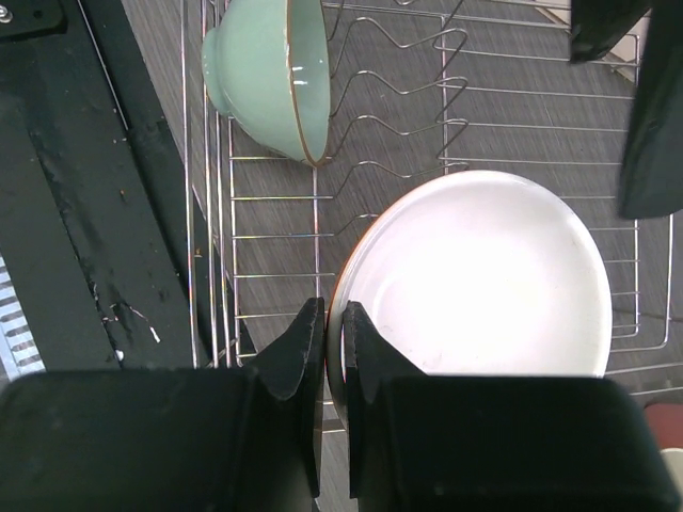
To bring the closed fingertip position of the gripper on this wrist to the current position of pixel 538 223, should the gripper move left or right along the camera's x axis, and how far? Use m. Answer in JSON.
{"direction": "right", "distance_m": 0.077}

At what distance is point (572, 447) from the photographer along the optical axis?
30 mm

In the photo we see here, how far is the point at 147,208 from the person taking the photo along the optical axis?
311mm

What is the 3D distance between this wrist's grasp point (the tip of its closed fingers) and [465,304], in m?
0.055

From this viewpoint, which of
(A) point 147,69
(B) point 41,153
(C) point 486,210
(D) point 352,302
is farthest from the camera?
(A) point 147,69

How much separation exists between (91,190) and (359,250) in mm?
255

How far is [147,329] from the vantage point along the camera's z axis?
30.9 centimetres

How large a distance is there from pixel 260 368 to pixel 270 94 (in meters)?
0.173

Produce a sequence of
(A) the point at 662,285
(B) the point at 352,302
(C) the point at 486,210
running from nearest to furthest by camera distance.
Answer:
(B) the point at 352,302, (C) the point at 486,210, (A) the point at 662,285

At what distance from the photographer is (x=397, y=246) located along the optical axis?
15.1cm

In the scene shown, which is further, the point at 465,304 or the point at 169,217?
the point at 169,217

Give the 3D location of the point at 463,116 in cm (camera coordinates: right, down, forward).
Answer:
(10.9, -12.5, 37.5)

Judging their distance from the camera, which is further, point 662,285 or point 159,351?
point 662,285

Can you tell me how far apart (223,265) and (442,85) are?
244mm

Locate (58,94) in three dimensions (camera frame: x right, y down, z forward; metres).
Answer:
(-0.205, -0.116, 0.297)

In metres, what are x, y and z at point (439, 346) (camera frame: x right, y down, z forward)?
(0.039, 0.037, 0.168)

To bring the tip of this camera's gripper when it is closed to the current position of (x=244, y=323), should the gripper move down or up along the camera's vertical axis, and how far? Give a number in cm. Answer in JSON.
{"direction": "down", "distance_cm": 3.5}

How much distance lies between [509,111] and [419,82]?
9.2 cm

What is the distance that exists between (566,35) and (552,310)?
1.180 ft

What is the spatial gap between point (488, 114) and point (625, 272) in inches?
8.38

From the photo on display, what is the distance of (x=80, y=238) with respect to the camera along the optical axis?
11.73 inches

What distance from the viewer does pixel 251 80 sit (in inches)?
8.56

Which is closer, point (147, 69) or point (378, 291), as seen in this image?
point (378, 291)

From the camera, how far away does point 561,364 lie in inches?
6.59

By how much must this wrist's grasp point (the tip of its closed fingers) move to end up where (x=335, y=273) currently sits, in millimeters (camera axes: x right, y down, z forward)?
(-3, -3, 194)

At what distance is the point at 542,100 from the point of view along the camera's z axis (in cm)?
39.6

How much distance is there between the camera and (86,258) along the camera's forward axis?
0.980 ft
